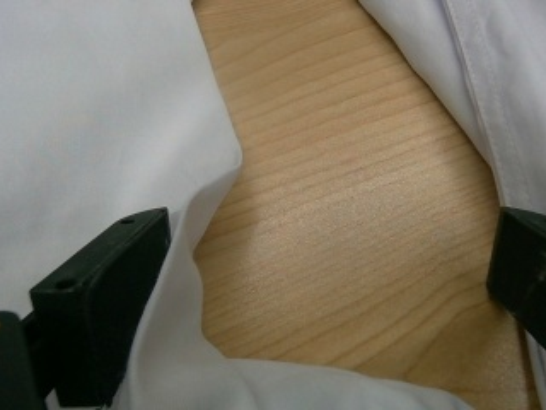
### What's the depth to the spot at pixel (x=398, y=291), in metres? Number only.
0.10

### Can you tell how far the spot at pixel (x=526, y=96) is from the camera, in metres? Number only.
0.10

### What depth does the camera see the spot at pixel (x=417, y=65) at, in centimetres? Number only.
13

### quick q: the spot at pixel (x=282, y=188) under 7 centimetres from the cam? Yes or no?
no

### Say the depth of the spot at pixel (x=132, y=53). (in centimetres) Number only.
12

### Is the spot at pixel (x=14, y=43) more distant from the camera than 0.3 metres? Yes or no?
no

